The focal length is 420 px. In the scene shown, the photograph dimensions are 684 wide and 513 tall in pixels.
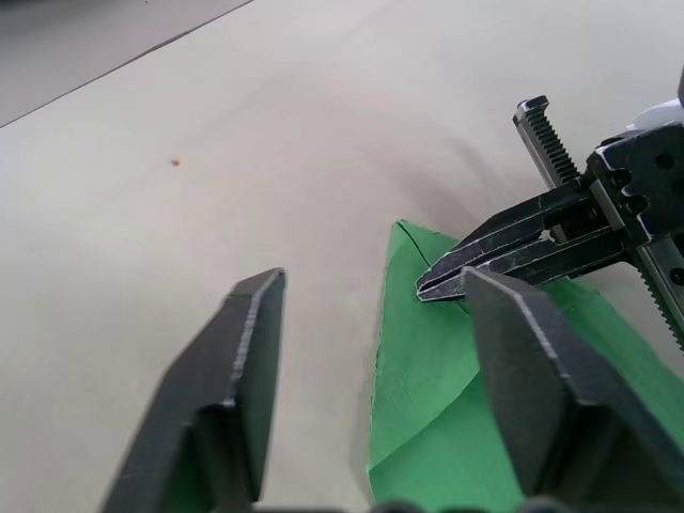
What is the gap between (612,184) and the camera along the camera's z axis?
13.3cm

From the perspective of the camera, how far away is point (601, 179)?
0.136 m

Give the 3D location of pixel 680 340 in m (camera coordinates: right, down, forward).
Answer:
(0.112, 0.028, 0.138)

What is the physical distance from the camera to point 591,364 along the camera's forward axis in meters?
0.064

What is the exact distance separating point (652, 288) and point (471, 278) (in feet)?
0.262

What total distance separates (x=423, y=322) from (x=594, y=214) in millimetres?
71

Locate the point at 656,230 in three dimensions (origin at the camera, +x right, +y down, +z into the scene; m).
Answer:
(0.099, -0.008, 0.131)

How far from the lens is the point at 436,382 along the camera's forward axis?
0.478 ft

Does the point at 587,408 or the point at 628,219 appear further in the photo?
the point at 628,219

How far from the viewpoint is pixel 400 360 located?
14.9cm

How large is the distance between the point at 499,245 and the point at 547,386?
3.63 inches

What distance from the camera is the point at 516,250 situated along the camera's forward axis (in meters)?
0.148

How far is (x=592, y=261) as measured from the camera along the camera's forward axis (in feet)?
0.471

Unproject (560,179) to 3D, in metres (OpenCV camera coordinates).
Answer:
(0.086, -0.030, 0.164)

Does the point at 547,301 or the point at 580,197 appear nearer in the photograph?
the point at 547,301

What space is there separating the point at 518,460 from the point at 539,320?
25 millimetres

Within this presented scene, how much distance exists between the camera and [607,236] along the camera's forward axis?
0.466 feet

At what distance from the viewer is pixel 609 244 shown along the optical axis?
0.466 feet

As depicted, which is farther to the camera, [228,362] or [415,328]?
[415,328]

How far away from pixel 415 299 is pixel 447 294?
1.3 centimetres
